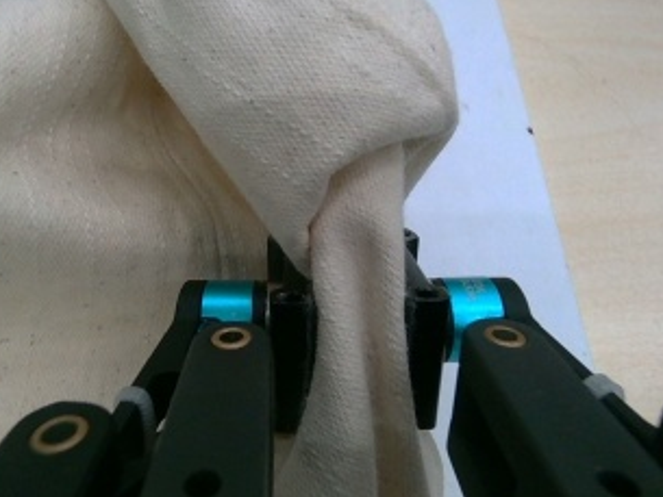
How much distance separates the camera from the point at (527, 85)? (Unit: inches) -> About 9.2 in.
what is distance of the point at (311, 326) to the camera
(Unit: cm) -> About 8.2 cm.
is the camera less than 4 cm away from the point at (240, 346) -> No.
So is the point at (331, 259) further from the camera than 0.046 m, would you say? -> Yes.
